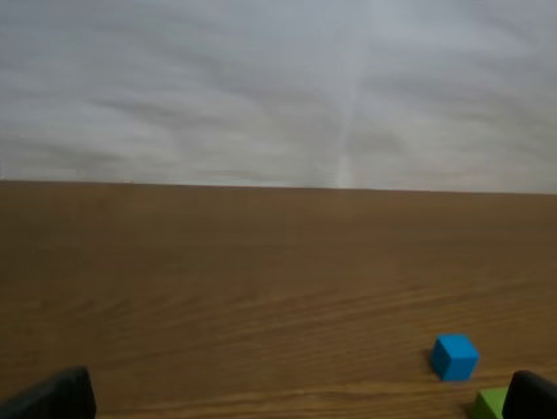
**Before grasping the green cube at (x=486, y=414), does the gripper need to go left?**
no

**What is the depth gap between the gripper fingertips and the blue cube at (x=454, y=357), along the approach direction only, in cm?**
20.2 centimetres

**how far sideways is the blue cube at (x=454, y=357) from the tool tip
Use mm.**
117 millimetres to the right

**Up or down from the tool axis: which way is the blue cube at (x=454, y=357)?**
down

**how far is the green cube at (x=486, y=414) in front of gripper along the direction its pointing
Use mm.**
156 millimetres

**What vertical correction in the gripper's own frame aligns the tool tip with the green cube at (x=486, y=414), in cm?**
17.6 centimetres down

